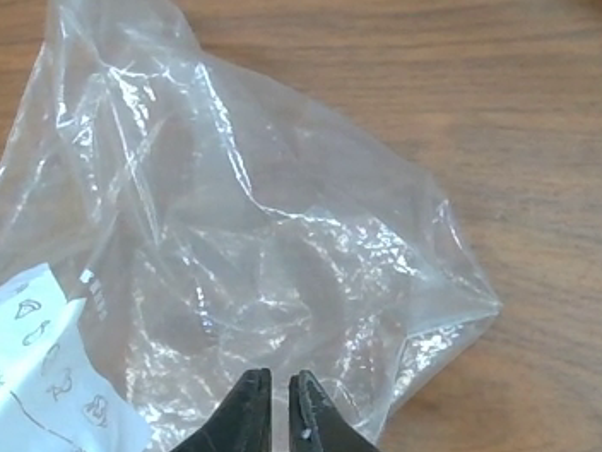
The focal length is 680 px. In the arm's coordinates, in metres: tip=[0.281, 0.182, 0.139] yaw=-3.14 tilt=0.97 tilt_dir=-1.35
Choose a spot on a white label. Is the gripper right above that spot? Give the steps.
White label: pixel (28, 392)
Going straight down, the gripper lands at: (340, 370)
Offset right in the picture ≈ -0.074 m
Offset up in the picture ≈ -0.005 m
Picture right, in the arm's axes = (cos(yaw), sin(yaw)) = (cos(-3.14), sin(-3.14)) = (-1.000, -0.002)
Picture up, in the arm's axes = (-sin(yaw), cos(yaw)) = (0.002, -1.000)
Move = offset right × picture right + offset up × picture up = -0.074 × (-1.000, -0.002) + (-0.005) × (0.002, -1.000) = (0.074, 0.005) m
Target = tip + move = (0.281, 0.182) + (0.074, 0.005) = (0.355, 0.187) m
Length of the move = √(0.074² + 0.005²) = 0.074 m
Lined up (within 0.02 m)? 0.074 ≥ 0.02, so no
